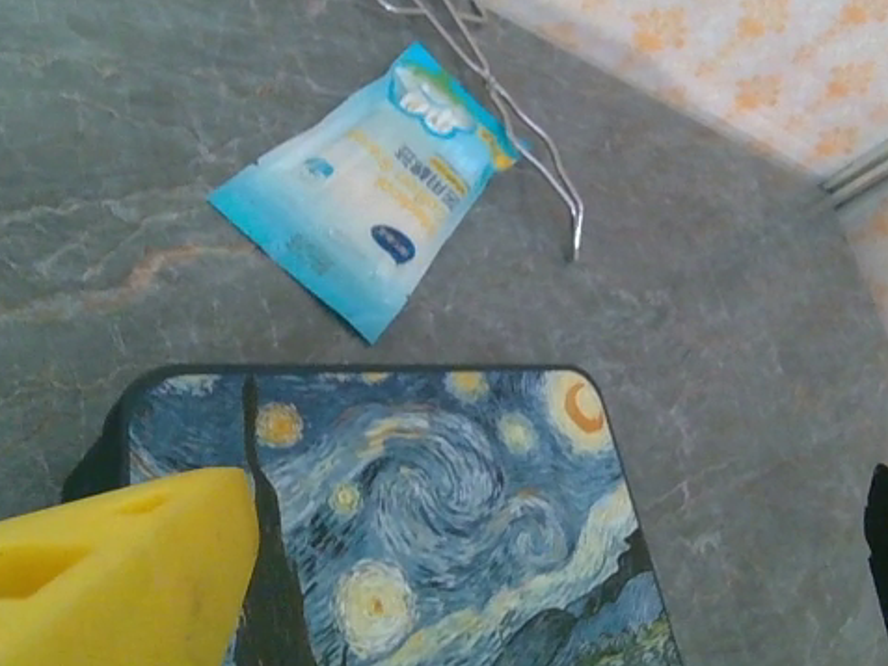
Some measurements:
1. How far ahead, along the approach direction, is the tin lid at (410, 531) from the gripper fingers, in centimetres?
Roughly 8.3 cm
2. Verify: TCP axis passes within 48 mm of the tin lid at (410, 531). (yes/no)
No
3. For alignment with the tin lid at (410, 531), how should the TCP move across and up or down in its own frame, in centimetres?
4.2 cm left; 9.8 cm down
